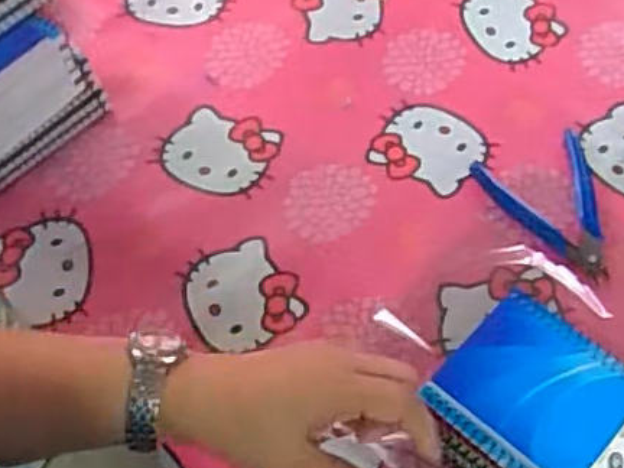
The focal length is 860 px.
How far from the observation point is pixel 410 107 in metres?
0.653

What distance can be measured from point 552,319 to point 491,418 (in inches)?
2.84

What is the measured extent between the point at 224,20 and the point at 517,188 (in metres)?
0.277

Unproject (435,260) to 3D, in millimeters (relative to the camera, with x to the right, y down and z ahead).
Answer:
(85, 18, 581)

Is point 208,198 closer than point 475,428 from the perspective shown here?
No

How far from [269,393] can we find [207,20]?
1.262 feet

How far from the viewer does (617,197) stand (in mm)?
601

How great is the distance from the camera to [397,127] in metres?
0.643

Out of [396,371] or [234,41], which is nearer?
[396,371]

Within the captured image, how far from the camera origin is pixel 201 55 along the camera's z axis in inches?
27.43

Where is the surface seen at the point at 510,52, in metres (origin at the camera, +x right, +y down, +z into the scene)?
(0.158, -0.143, 0.676)

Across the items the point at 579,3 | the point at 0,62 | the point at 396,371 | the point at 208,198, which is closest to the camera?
the point at 396,371

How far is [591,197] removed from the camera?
598 millimetres

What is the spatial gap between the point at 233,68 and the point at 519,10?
9.24 inches

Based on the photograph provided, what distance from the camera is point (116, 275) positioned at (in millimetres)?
596

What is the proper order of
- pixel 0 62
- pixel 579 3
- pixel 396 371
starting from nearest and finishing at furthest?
1. pixel 396 371
2. pixel 0 62
3. pixel 579 3

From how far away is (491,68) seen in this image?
0.668 meters

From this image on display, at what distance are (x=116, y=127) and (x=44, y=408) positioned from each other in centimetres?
28.5

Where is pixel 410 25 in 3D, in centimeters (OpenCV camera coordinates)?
(8.1, -16.8, 69.6)

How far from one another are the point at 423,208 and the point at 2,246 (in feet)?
0.963

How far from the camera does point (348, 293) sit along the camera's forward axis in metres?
0.573

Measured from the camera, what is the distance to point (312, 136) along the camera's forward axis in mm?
645

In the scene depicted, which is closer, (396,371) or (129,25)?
(396,371)
